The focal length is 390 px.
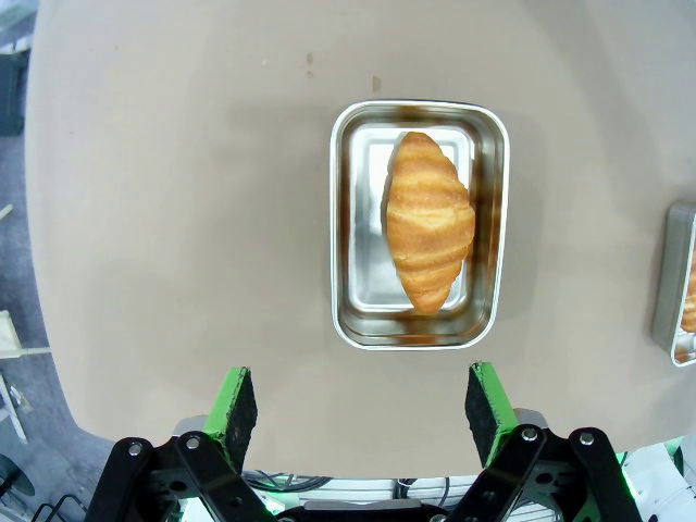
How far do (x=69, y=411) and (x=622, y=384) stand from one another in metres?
2.004

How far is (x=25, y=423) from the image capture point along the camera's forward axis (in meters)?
1.496

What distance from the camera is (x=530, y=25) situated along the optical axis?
27.2cm

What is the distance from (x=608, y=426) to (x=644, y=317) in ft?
0.495

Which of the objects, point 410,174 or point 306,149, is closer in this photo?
point 410,174

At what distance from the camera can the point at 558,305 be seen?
0.344 m

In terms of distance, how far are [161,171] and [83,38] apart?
175 mm

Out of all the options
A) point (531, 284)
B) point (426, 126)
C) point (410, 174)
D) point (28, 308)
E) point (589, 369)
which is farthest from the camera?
point (28, 308)

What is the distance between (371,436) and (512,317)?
0.623 ft

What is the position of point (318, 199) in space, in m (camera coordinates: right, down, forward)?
(-0.025, -0.056, 0.323)

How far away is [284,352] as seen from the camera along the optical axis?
36.3cm

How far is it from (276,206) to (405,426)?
255 mm

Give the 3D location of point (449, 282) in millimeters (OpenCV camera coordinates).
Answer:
(81, 12, 307)

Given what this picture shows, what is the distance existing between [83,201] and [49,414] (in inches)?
71.96

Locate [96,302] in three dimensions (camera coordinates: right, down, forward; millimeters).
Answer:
(-265, 38, 357)

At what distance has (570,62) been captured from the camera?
0.280 m

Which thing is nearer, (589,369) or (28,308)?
(589,369)

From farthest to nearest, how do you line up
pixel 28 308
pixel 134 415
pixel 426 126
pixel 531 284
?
pixel 28 308 → pixel 134 415 → pixel 531 284 → pixel 426 126

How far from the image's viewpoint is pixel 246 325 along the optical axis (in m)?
0.357

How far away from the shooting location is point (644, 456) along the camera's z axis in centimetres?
55.6

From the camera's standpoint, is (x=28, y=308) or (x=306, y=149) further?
(x=28, y=308)

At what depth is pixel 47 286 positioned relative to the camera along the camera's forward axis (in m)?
0.354

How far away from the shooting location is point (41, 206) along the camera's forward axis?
329mm
